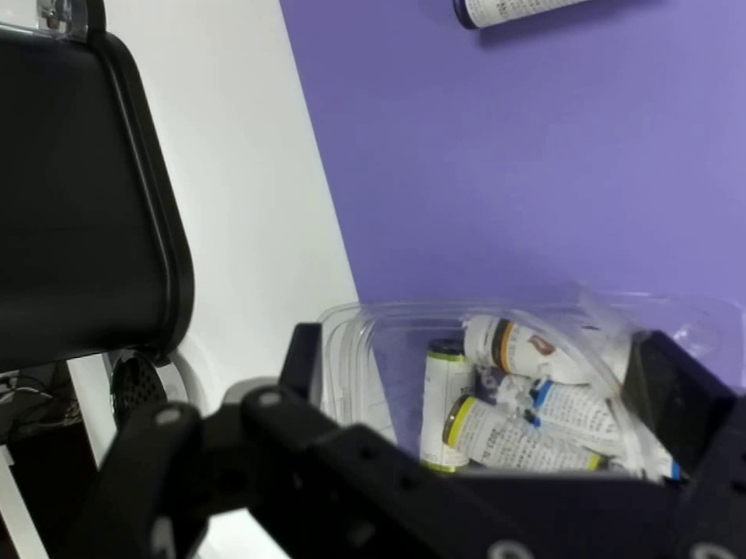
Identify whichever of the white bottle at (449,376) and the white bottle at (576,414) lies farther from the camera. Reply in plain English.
The farther one is the white bottle at (449,376).
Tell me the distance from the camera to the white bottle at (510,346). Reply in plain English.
Depth: 25.3 cm.
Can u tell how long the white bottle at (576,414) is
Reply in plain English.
3.7 cm end to end.
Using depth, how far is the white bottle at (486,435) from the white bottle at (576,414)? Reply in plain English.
It comes to 3.8 cm.
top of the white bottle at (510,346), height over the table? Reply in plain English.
It reaches 2.8 cm.
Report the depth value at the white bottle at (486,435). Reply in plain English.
It's roughly 24.1 cm from the lens.
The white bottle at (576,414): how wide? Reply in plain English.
2.4 cm wide.
